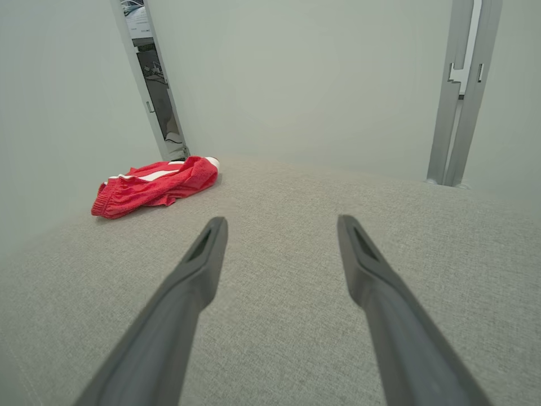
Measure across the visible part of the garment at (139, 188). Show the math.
Real size ≈ 19.2 cm
Edges: (95, 199), (218, 170)
Size in the image = √((218 - 95)² + (199 - 170)²) = 126 px
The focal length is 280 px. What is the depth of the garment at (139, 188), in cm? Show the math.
Distance from the camera = focal length × real size / size in the image = 280 × 19.2 / 126 = 42.7 cm
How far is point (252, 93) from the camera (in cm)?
91.1
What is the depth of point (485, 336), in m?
0.20
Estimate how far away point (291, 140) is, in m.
0.90
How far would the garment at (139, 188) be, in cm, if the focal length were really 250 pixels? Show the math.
Distance from the camera = focal length × real size / size in the image = 250 × 19.2 / 126 = 38.1 cm
